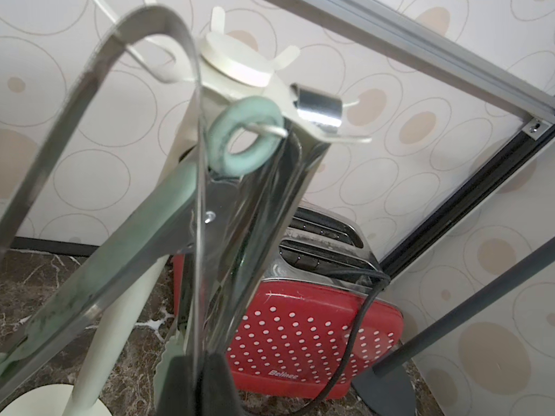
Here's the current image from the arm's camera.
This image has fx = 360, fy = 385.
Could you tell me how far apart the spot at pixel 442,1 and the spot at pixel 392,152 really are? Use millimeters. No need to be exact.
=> 225 mm
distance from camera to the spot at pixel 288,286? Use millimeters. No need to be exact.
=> 404 mm
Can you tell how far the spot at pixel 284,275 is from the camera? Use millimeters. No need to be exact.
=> 407 mm
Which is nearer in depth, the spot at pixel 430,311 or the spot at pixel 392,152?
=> The spot at pixel 392,152
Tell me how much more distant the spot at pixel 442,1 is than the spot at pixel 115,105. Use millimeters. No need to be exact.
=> 74 mm
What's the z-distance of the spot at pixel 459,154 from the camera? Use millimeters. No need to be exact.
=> 706 mm
